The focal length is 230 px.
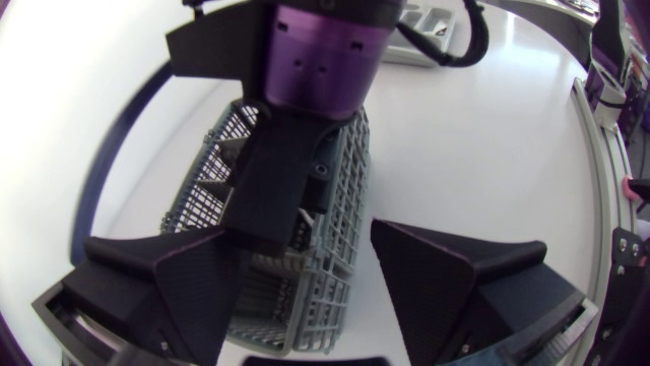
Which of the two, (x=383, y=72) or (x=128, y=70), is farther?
(x=128, y=70)

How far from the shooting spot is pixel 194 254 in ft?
0.192

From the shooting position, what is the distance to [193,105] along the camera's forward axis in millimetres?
610

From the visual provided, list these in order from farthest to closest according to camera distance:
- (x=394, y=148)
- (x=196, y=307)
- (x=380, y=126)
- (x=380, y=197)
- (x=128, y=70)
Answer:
(x=128, y=70) → (x=380, y=126) → (x=394, y=148) → (x=380, y=197) → (x=196, y=307)

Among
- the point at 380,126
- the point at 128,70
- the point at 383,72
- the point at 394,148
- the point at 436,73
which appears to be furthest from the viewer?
the point at 128,70

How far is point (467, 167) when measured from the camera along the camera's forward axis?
223 mm

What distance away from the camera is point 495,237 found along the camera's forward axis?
0.550 feet

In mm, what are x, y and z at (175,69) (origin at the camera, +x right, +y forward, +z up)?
(-69, 91, 47)

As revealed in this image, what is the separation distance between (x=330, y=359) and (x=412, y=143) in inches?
10.19

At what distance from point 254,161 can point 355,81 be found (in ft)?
0.161

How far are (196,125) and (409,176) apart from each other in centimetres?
51.3

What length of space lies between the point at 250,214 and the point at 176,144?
0.562 metres

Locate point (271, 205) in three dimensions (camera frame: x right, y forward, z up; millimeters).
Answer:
(-15, 76, -14)

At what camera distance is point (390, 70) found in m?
0.376

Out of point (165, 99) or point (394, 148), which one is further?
point (165, 99)

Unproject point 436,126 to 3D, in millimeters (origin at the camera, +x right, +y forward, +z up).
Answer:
(159, 271, 51)

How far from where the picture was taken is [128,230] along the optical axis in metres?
0.395

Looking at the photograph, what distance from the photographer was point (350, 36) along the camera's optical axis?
0.067 meters

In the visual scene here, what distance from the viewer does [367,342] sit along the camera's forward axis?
0.522 ft

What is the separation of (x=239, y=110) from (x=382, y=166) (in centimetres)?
17.3

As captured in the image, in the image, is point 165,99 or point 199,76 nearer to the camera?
point 199,76

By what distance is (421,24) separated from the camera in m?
0.382

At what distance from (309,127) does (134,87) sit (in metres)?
0.623
